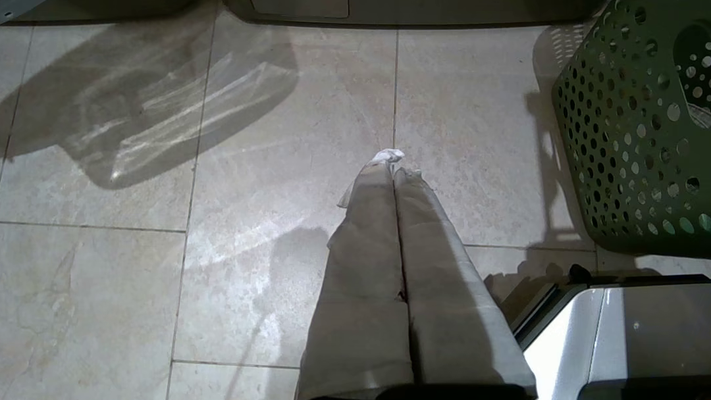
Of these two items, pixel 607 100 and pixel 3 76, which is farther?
pixel 3 76

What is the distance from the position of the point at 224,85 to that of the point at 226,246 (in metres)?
0.28

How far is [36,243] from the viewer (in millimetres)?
705

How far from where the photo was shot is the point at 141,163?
72.8 cm

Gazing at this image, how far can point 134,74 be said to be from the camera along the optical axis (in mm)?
757

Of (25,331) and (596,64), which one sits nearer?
(596,64)

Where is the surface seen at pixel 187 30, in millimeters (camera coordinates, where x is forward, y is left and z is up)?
(774, 305, 308)

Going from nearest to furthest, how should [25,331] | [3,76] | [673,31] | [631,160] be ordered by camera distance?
[673,31]
[631,160]
[25,331]
[3,76]

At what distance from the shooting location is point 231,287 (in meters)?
0.69

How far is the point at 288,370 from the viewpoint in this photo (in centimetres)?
66.6

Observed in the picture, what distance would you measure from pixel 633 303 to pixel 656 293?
0.03m

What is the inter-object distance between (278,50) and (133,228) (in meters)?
0.39

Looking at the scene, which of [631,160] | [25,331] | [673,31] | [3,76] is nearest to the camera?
[673,31]

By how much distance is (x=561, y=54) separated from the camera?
2.479 ft

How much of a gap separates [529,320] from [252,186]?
1.542 feet

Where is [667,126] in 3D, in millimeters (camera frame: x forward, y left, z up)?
(460, -336, 79)

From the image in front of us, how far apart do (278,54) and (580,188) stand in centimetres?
55.6

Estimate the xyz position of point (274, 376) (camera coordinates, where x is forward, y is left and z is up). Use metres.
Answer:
(0.664, 0.125, -0.274)

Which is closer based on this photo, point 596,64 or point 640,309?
point 640,309

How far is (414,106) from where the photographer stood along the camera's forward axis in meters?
0.74

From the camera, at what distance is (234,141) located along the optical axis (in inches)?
28.90

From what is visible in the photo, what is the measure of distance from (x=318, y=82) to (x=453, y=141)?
255 millimetres

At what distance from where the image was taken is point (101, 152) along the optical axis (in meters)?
0.73
